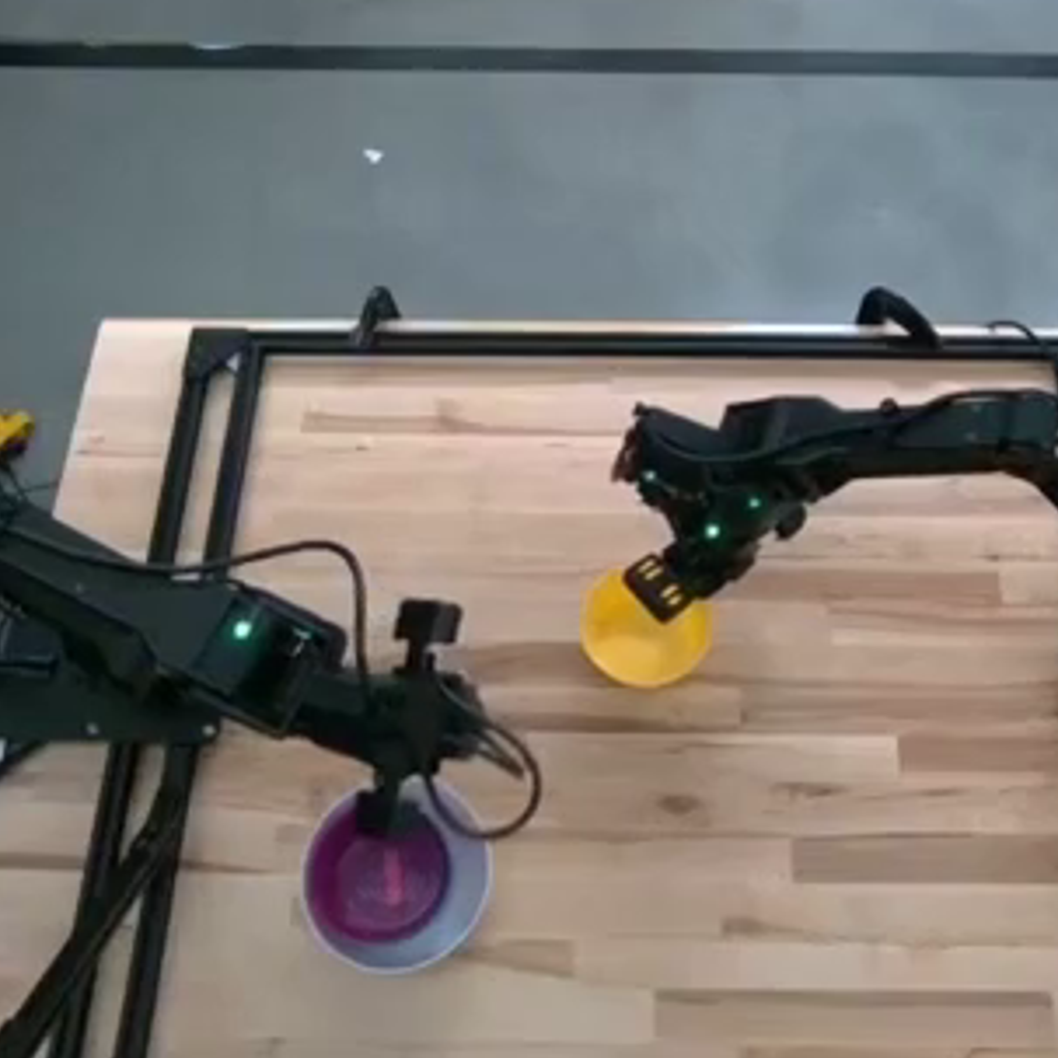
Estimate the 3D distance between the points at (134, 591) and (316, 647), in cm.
11.5
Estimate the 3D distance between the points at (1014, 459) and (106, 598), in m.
0.579
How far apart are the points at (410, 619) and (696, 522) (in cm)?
25.7
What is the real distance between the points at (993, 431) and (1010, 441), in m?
0.017
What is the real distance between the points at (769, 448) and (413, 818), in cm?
37.5
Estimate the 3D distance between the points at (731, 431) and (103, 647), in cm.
52.6
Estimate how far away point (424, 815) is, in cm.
81.7
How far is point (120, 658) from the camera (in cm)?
88.2
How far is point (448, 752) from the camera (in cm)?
77.2
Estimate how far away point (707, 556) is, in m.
0.960
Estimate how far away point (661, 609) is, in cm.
92.7
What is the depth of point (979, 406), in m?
0.750
